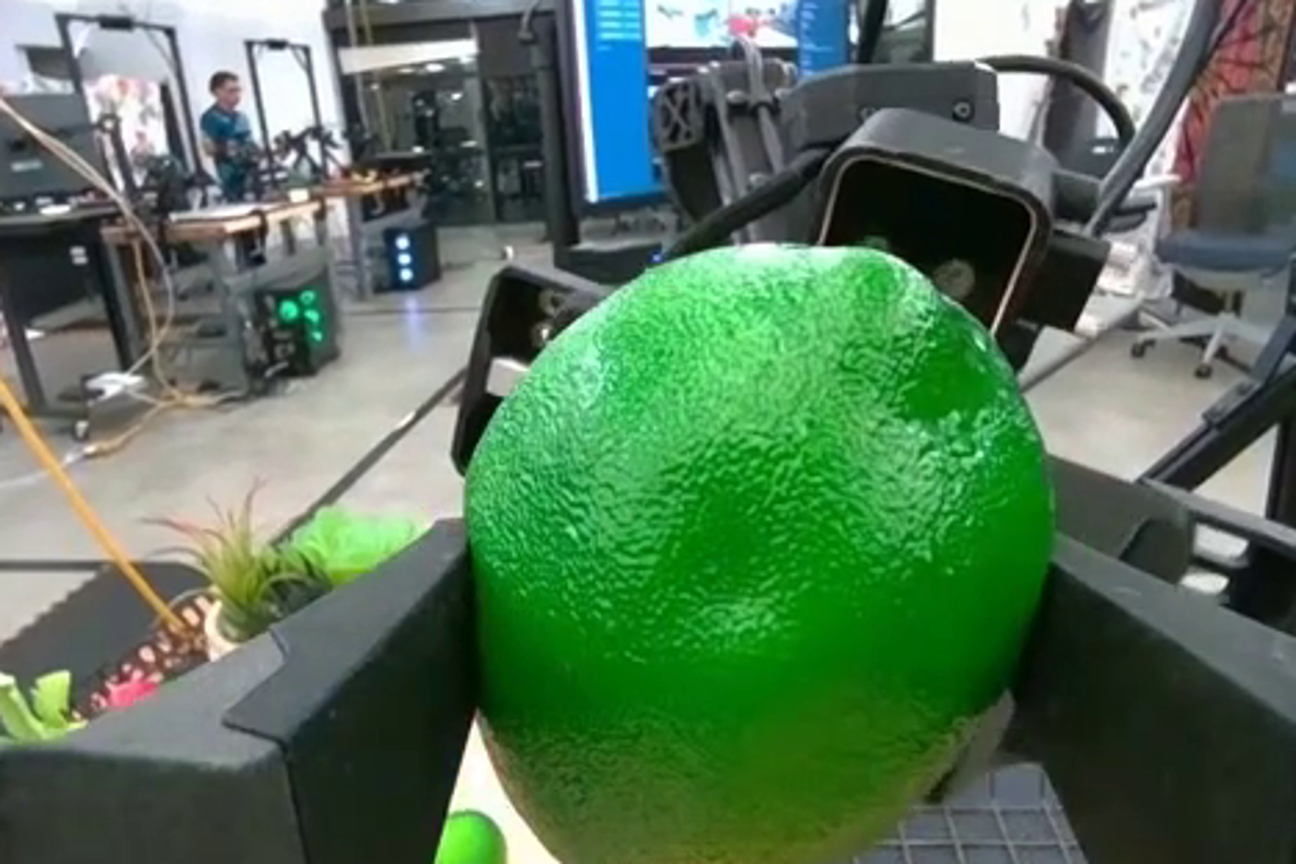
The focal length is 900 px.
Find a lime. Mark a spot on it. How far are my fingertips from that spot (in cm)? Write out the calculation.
Where the fingertips would meet: at (732, 572), depth ~ 11.0 cm
Lime: at (760, 463), depth ~ 8.2 cm
Forward = object depth - fingertip depth = 8.2 - 11.0 = -2.8 cm
Right of the fingertips ~ 0.0 cm
Down from the fingertips ~ -1.5 cm
Distance = sqrt(forward**2 + right**2 + down**2) = sqrt((-2.8)**2 + 0.0**2 + (-1.5)**2) = 3.2 cm
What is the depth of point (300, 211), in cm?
516.1
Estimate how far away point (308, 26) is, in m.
5.662
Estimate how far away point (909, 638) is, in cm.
8.0
